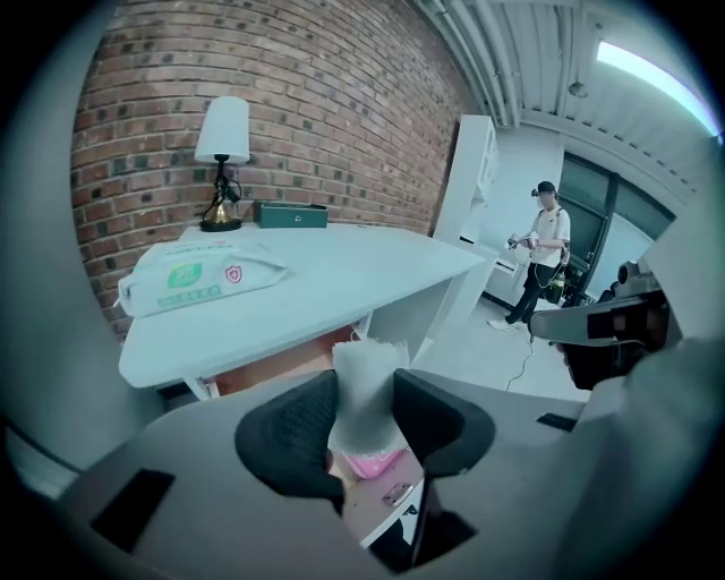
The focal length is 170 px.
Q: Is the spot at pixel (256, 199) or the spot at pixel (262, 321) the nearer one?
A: the spot at pixel (262, 321)
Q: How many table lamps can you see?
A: There is one table lamp.
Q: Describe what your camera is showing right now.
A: My gripper is holding something whitish in front of a white desk by a brick wall, with a lamp, a green box and a plastic package on the desk and someone in a cap standing in the background on the right.
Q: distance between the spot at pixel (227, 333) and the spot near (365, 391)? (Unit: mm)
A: I get 136 mm.
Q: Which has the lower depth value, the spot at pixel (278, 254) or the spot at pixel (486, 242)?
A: That would be the spot at pixel (278, 254).
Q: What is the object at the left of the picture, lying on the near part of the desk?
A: It is a white plastic package with green and red markings.
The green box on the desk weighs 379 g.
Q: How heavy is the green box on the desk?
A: It weighs 379 g.
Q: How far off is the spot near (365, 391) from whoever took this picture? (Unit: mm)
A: Maybe 94 mm.
